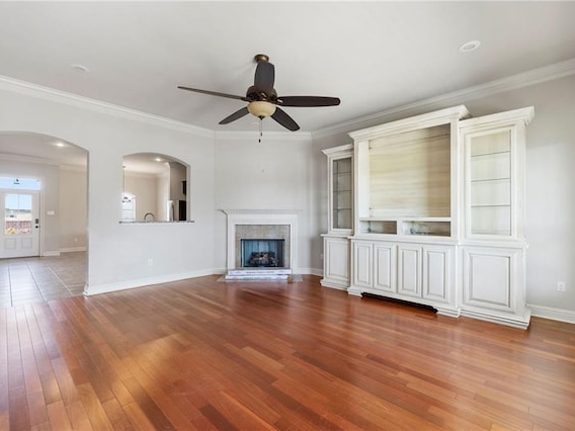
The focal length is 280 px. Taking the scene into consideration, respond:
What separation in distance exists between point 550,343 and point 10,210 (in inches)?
468

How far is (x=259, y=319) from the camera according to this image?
3.28 meters

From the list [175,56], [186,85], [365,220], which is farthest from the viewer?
[365,220]

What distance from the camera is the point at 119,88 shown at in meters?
3.87

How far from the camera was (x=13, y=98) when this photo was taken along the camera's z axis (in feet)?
12.2

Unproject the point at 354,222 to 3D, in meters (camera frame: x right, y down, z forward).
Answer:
(1.09, 0.11, 4.47)

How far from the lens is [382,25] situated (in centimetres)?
249

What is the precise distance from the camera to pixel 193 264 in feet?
18.4

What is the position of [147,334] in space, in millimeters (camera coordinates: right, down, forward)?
(-1424, 1213, 2892)

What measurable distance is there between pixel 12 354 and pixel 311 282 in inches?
151

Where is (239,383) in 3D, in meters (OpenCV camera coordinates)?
(-0.34, 1.21, 2.02)

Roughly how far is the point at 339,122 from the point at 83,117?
13.6 ft

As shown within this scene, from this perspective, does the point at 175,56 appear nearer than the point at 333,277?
Yes

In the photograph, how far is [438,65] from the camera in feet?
10.3

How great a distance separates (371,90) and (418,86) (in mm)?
608

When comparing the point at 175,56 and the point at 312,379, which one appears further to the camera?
the point at 175,56

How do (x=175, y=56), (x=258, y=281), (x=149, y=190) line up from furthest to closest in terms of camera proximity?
(x=149, y=190) → (x=258, y=281) → (x=175, y=56)

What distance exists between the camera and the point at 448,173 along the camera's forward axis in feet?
12.5

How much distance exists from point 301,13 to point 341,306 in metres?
3.31

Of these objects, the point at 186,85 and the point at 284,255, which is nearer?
the point at 186,85

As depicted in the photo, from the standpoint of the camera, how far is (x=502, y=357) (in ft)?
7.70

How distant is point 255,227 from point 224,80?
9.86ft

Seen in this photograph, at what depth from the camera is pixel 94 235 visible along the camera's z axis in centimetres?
439
